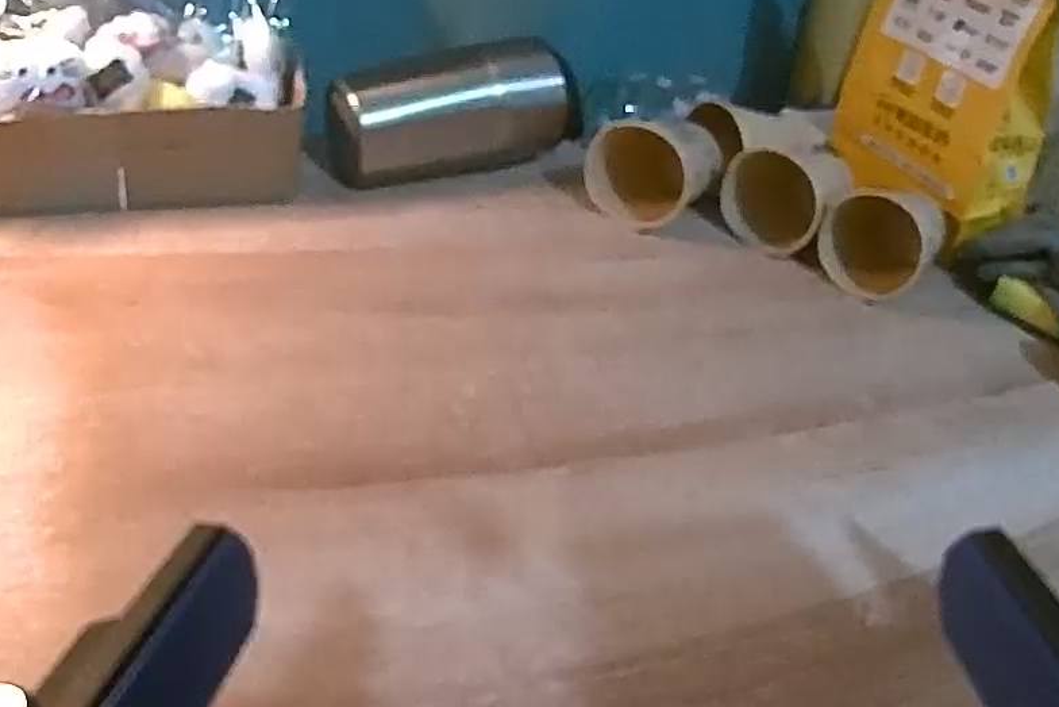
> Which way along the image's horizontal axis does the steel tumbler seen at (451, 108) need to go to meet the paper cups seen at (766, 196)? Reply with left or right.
right
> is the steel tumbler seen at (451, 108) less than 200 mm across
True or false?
True
